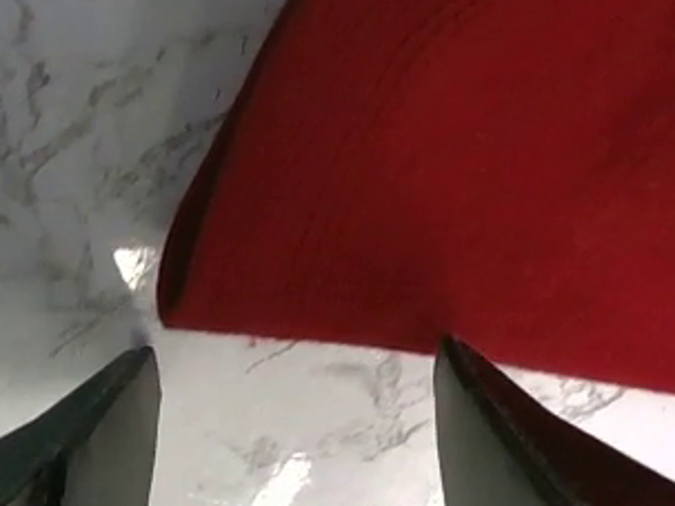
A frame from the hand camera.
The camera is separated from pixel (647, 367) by 7.2 in.
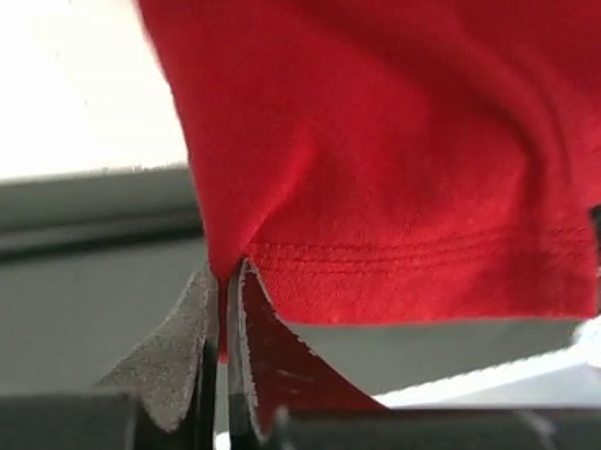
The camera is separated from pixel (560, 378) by 17.2 in.
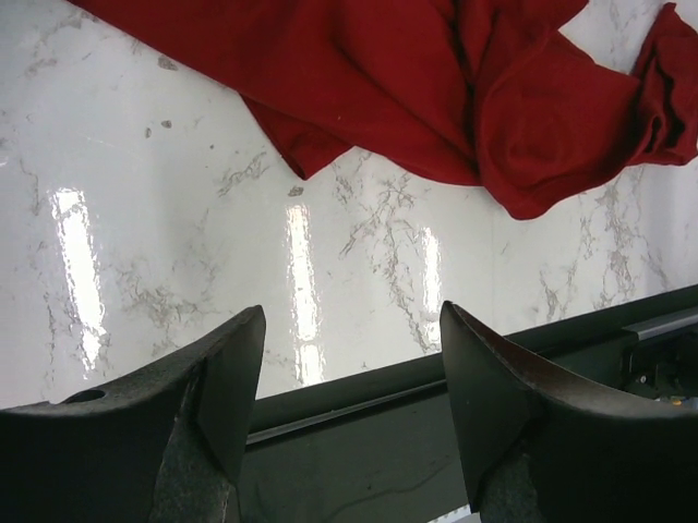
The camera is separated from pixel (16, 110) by 8.6 in.
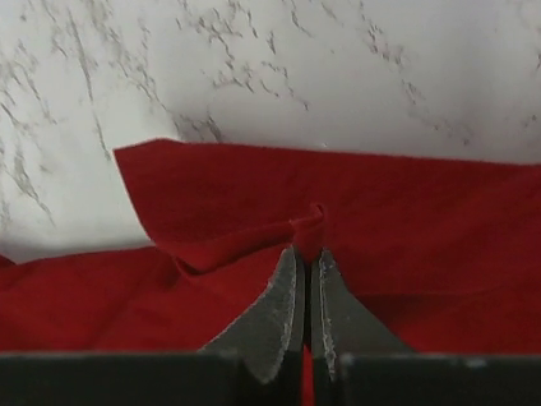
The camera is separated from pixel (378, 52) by 8.6 in.
